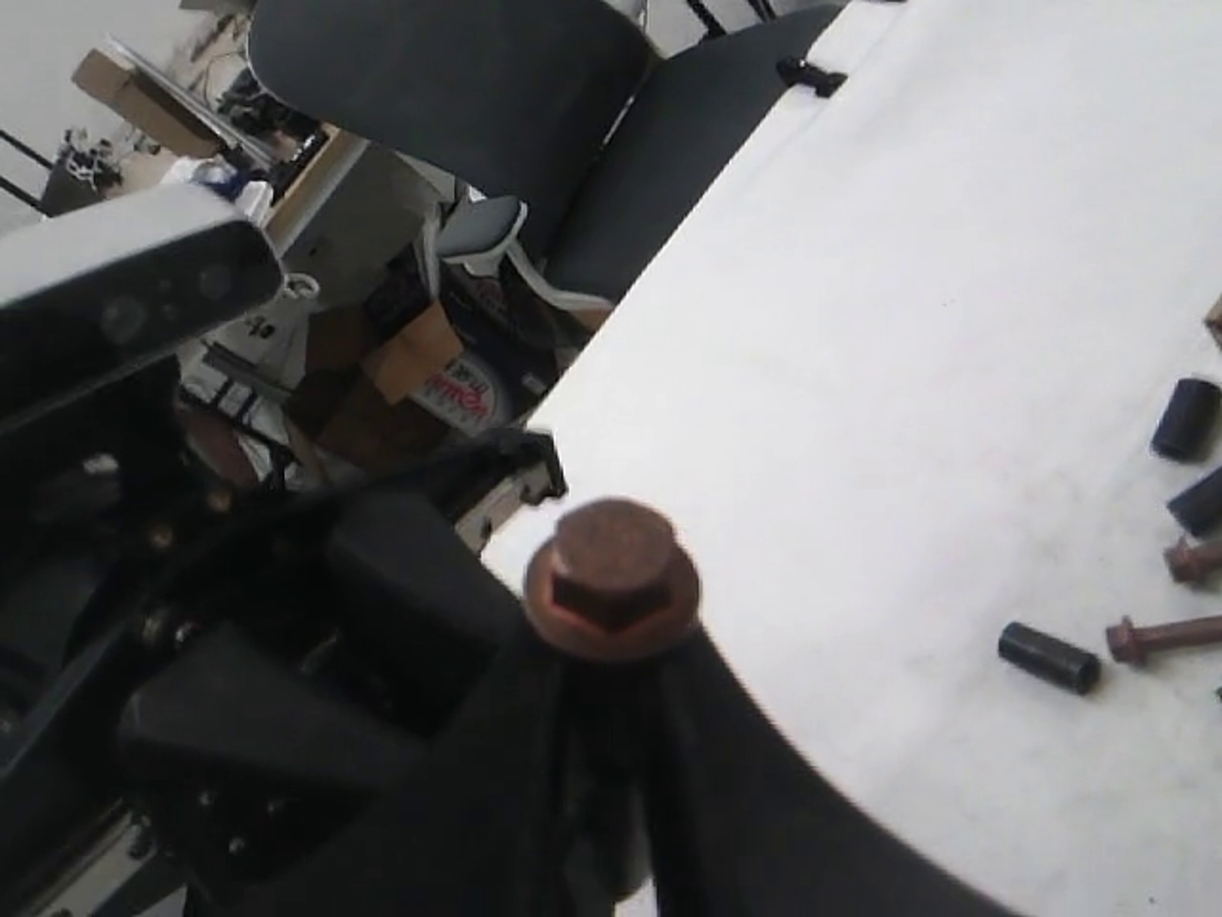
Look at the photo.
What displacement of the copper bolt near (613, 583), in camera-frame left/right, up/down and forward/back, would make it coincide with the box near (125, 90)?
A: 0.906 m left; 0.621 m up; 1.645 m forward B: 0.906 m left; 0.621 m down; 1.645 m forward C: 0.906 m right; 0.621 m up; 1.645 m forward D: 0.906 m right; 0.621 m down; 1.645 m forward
A: 0.906 m left; 0.621 m up; 1.645 m forward
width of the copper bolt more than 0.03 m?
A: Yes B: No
B: No
